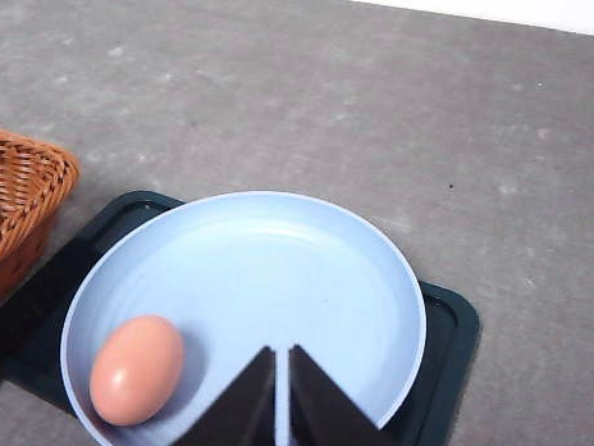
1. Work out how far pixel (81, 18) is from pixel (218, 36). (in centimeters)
About 17.2 cm.
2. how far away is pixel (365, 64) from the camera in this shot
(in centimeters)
58.2 cm, roughly.
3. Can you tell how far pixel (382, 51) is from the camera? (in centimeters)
59.9 cm.
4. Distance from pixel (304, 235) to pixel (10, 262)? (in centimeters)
Best guess: 18.2 cm.
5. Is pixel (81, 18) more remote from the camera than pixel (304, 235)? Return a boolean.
True
